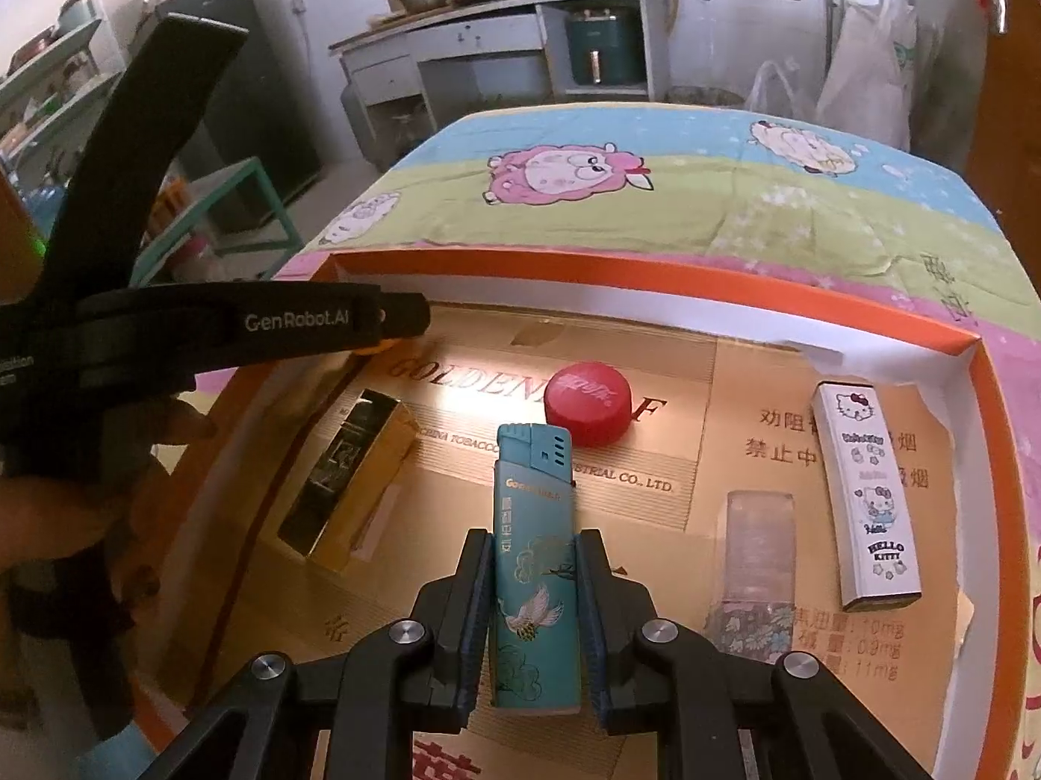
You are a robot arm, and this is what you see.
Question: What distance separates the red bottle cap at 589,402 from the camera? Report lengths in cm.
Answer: Roughly 15.0 centimetres from the viewpoint.

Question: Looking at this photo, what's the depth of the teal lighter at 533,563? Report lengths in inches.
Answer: Somewhere near 4.6 inches.

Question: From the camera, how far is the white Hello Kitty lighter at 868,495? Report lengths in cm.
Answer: Depth: 11.2 centimetres.

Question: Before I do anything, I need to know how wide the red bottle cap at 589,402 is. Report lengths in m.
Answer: Somewhere near 0.029 metres.

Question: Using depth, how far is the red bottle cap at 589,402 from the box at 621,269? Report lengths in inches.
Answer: Estimated: 2.2 inches.

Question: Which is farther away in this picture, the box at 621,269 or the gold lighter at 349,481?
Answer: The box.

